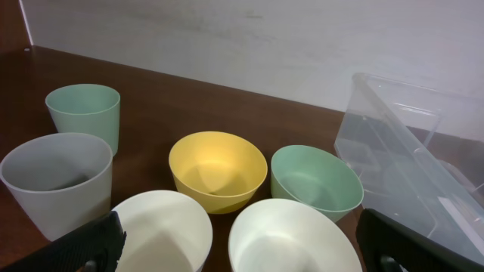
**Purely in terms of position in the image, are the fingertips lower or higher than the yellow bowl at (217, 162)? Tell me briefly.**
In the image, the fingertips appear lower than the yellow bowl at (217, 162).

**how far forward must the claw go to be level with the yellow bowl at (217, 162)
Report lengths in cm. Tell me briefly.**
About 23.5 cm.

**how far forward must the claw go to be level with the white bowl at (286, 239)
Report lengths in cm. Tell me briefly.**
About 12.3 cm.

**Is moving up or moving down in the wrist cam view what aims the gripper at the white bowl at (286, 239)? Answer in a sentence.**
Head down to aim at the white bowl at (286, 239).

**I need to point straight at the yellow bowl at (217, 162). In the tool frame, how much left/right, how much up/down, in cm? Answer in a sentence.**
The alignment correction needed for the yellow bowl at (217, 162) in the gripper frame is 3.7 cm left and 12.0 cm down.

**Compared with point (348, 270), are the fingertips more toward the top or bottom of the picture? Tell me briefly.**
The fingertips are nearer the top of the picture than point (348, 270).

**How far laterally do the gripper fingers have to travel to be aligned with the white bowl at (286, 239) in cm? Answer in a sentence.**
It's 4.8 cm right.

